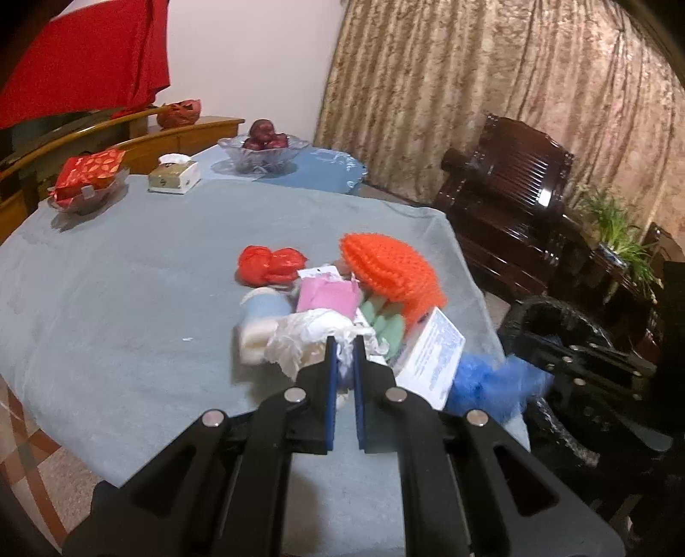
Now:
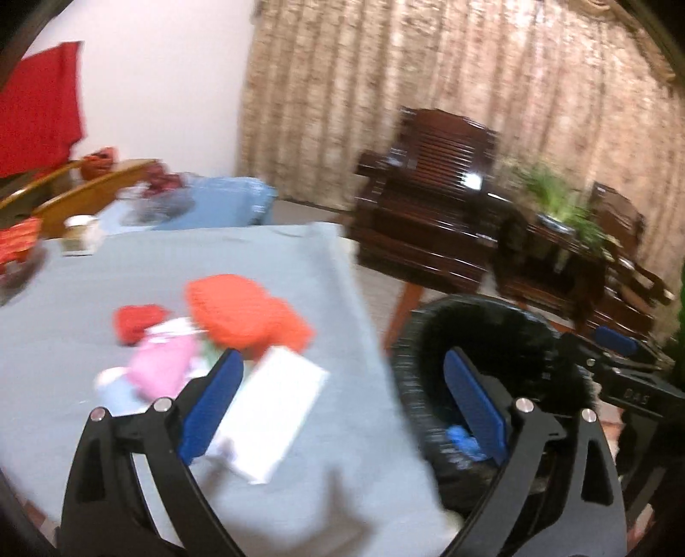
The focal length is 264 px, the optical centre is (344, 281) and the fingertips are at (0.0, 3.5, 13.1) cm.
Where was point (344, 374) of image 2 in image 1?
[471, 342]
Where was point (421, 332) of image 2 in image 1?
[524, 320]
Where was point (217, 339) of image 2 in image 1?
[377, 289]
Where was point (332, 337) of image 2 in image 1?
[458, 310]
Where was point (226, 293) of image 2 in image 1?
[388, 250]
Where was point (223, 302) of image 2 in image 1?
[387, 257]
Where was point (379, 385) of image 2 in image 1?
[499, 355]
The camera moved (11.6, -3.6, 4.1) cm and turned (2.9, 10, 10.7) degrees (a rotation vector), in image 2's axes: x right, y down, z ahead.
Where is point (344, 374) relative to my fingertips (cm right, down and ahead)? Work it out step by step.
Match in image 1: (471, 342)
Lens distortion: too large to triangulate
Depth ≈ 27.7 cm
Right of the camera ≈ 0.0 cm
Down from the camera ≈ 10.2 cm
Offset = (right, down, depth) − fingertips = (0.0, 10.2, 27.7) − (0.0, 3.5, 13.1) = (0.0, 6.7, 14.6) cm
Would the fingertips close on that exact spot? no
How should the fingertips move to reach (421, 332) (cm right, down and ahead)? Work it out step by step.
Match in image 1: (524, 320)
Lens distortion: too large to triangulate
Depth ≈ 32.3 cm
Right of the camera ≈ 10.0 cm
Down from the camera ≈ 6.6 cm
Offset = (right, down, depth) − fingertips = (10.0, 6.6, 32.3) − (0.0, 3.5, 13.1) = (10.0, 3.1, 19.2) cm
Would the fingertips close on that exact spot? no
